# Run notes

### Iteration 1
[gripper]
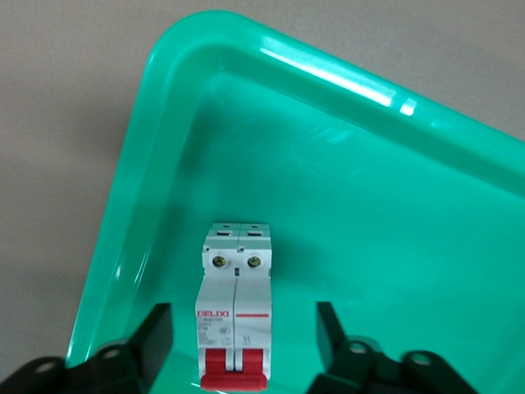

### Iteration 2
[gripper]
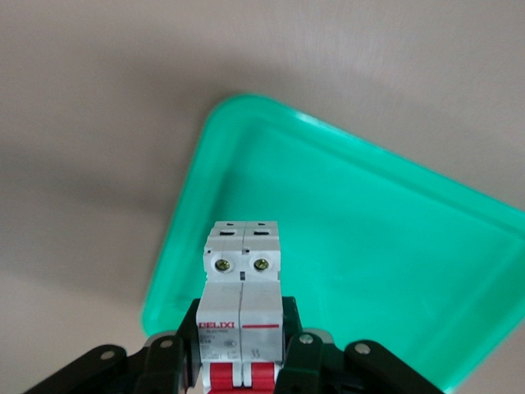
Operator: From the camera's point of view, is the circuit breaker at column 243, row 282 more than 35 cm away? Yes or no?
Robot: No
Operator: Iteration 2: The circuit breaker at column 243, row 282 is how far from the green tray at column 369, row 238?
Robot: roughly 18 cm
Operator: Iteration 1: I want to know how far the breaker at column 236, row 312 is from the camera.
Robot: Roughly 14 cm.
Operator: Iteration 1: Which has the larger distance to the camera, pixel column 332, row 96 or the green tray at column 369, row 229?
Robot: It's the green tray at column 369, row 229.
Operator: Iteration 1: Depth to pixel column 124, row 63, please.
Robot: About 17 cm from the camera.
